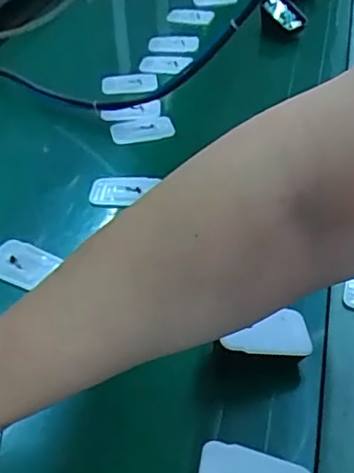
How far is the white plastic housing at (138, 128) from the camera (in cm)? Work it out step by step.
Endpoints: (111, 136), (174, 126)
True size ~ 7.6 cm
Apparent size = sqrt((174 - 111)**2 + (136 - 126)**2) = 64 px
Focal length ~ 560 px
Depth = focal length * true size / apparent size = 560 * 7.6 / 64 = 66.5 cm
